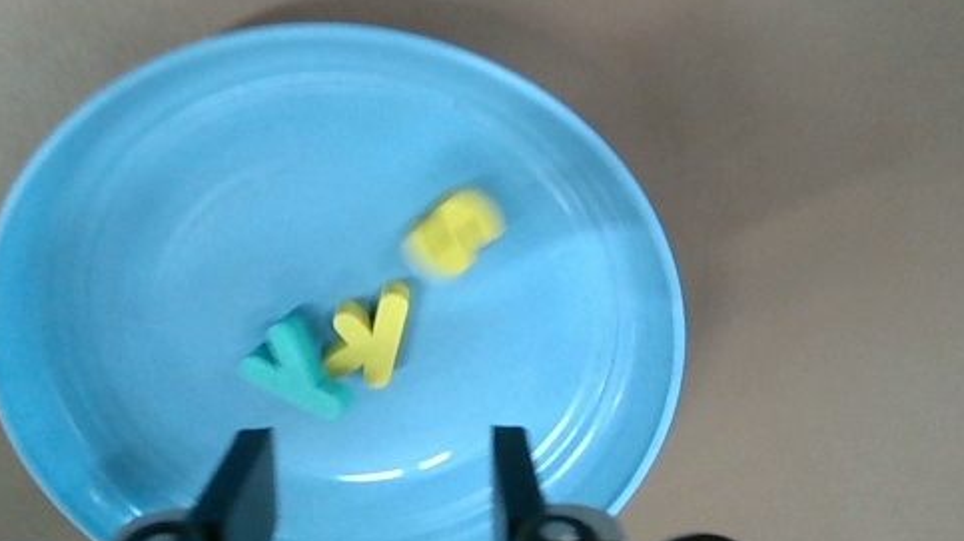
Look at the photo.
Does aligning the hand with the blue plate @ (246,182) involve moving right?
A: Yes
B: No
=> B
End effector frame, image vertical: up or down toward the blue plate @ (246,182)?
A: down
B: up
=> B
how far forward must the claw go to be level with the blue plate @ (246,182)
A: 36mm
B: 59mm
C: 97mm
D: 22mm
=> B
